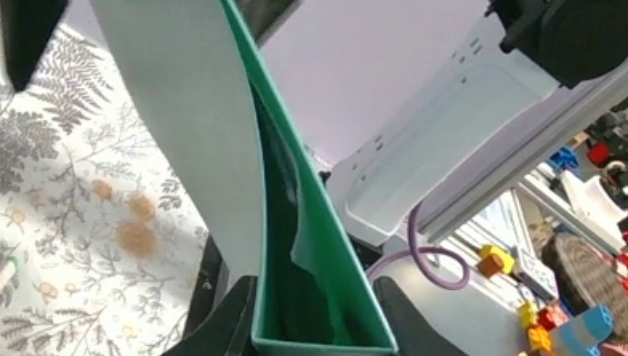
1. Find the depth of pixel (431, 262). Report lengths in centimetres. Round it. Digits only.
94
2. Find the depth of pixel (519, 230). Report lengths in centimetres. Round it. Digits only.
124
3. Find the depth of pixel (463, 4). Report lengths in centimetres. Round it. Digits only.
80
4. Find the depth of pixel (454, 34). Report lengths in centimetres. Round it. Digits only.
83
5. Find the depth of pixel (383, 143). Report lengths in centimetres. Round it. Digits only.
54
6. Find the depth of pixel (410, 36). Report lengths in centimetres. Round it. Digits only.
83
